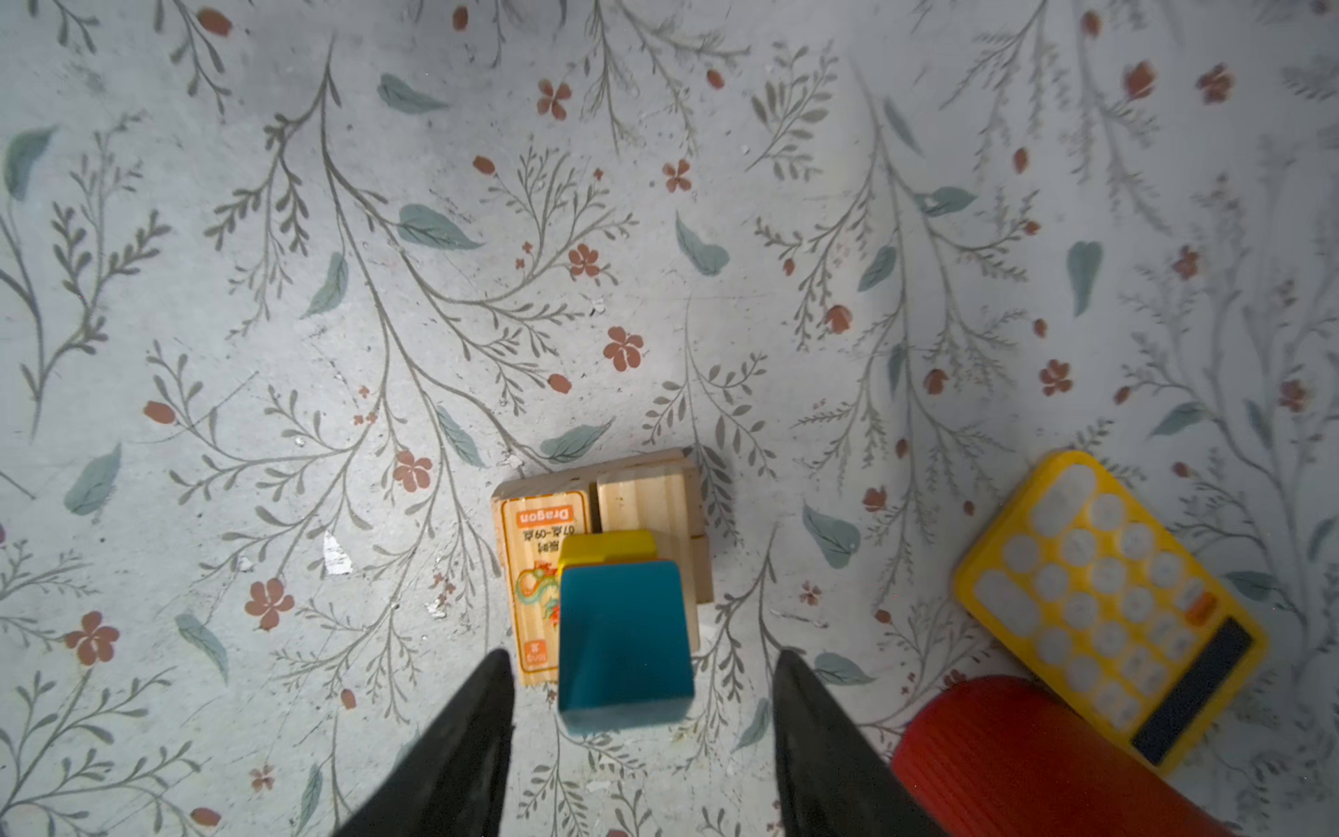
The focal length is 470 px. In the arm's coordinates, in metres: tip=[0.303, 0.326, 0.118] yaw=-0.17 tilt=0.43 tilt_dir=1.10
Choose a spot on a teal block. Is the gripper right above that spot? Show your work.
Teal block: pixel (625, 664)
Where the gripper would land: (631, 632)
Error right in the picture: about -0.002 m
Error up in the picture: about -0.005 m
Picture right, in the arm's axes = (cos(yaw), sin(yaw)) = (cos(-0.17), sin(-0.17)) = (0.986, -0.169)
Picture up, in the arm's axes = (-sin(yaw), cos(yaw)) = (0.169, 0.986)
Move = error right * picture right + error up * picture up = -0.002 * (0.986, -0.169) + (-0.005) * (0.169, 0.986) = (-0.003, -0.005) m
Goal = tip + move = (0.303, 0.326) + (-0.003, -0.005) = (0.300, 0.321) m
Distance to move = sqrt((-0.003)^2 + (-0.005)^2) = 0.006 m
Lined up (within 0.02 m)? 0.006 < 0.02, so yes
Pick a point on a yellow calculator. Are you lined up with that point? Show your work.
Yellow calculator: pixel (1081, 582)
Where the gripper would land: (631, 632)
Error right in the picture: about 0.213 m
Error up in the picture: about -0.030 m (as if seen from straight overhead; perspective puts the point's pixel above the landing spot)
Picture right, in the arm's axes = (cos(yaw), sin(yaw)) = (cos(-0.17), sin(-0.17)) = (0.986, -0.169)
Picture up, in the arm's axes = (-sin(yaw), cos(yaw)) = (0.169, 0.986)
Move = error right * picture right + error up * picture up = 0.213 * (0.986, -0.169) + (-0.030) * (0.169, 0.986) = (0.205, -0.066) m
Goal = tip + move = (0.303, 0.326) + (0.205, -0.066) = (0.508, 0.260) m
Distance to move = sqrt(0.205^2 + (-0.066)^2) = 0.215 m
Lined up (within 0.02 m)? 0.215 >= 0.02, so no
